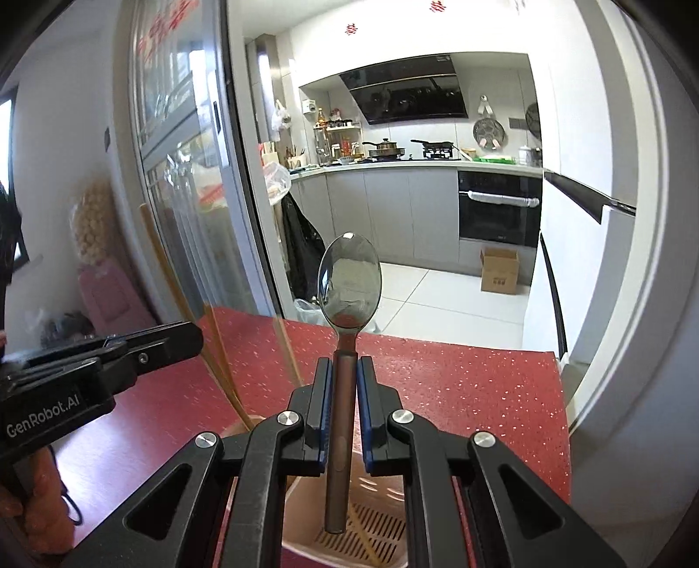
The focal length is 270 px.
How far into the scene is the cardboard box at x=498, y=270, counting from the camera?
about 142.1 cm
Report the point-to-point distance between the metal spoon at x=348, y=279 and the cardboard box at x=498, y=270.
about 160.2 cm
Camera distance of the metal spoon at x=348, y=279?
about 12.8 cm
